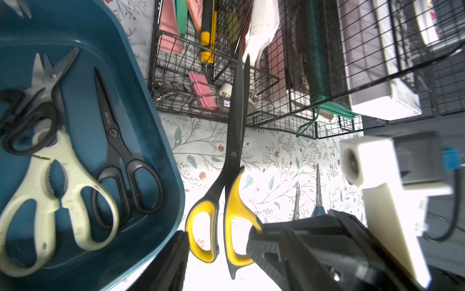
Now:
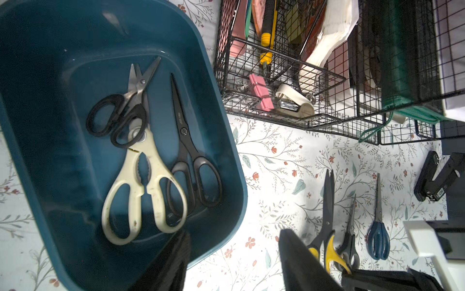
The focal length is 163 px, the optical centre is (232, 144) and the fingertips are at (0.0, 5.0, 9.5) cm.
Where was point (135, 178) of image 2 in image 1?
[45, 191]
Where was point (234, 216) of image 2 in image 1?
[172, 219]
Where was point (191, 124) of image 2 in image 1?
[123, 124]
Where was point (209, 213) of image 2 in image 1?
[148, 220]
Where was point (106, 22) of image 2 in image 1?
out of view
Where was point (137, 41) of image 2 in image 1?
[45, 28]
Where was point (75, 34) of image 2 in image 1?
out of view
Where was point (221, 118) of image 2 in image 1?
[152, 116]
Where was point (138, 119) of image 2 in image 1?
[47, 120]
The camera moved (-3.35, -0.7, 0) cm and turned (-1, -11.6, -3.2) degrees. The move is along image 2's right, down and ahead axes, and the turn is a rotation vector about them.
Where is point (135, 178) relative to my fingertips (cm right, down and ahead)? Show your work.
Match in image 1: (45, 191)
Lens distortion: small
Corrected for the turn = (45, 191) rotated by (1, 11.6, 3.2) degrees = (107, 172)
Shift in x = 107 − 135 = -28 px
Pixels from centre = 107 − 232 = -125 px
Depth = (focal length × move right − pixels from centre × move ahead) / shift = (163 × (-3.35) − (-125) × 0) / (-28) = (-546.05 − 0) / (-28) = -546.05 / (-28) = 19.5 cm
Right of the camera ≈ -11.5 cm
Down from the camera ≈ 3.7 cm
From the fingertips = (right, down, depth) − fingertips = (-11.5, 3.7, 19.5) − (0.0, 5.0, 9.5) = (-11.5, -1.3, 10.0) cm
Between the fingers? no
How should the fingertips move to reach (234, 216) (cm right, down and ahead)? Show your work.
Match in image 1: (172, 219)
Lens distortion: small
Corrected for the turn = (172, 219) rotated by (1, 11.6, 3.2) degrees = (204, 209)
Shift in x = 204 − 234 = -30 px
Pixels from centre = 204 − 232 = -28 px
Depth = (focal length × move right − pixels from centre × move ahead) / shift = (163 × (-3.35) − (-28) × 0) / (-30) = (-546.05 − 0) / (-30) = -546.05 / (-30) = 18.2 cm
Right of the camera ≈ 0.3 cm
Down from the camera ≈ 7.4 cm
From the fingertips = (right, down, depth) − fingertips = (0.3, 7.4, 18.2) − (0.0, 5.0, 9.5) = (0.3, 2.4, 8.7) cm
Between the fingers? no
